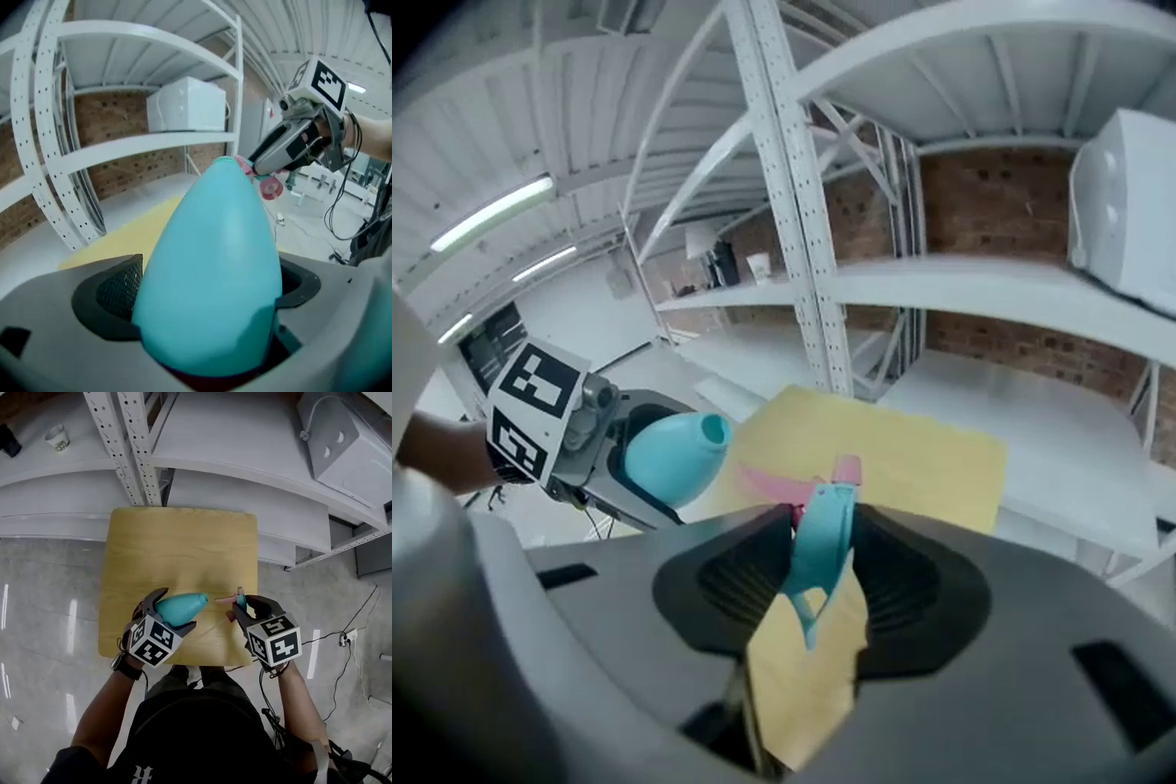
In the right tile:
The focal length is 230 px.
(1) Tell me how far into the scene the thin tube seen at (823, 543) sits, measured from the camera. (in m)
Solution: 0.095 m.
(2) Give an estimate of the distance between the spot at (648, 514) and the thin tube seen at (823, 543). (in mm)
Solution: 145 mm.
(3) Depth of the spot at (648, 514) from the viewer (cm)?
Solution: 16.2 cm.
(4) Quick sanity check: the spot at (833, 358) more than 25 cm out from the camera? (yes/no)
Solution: Yes.
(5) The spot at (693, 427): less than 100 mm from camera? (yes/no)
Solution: No.
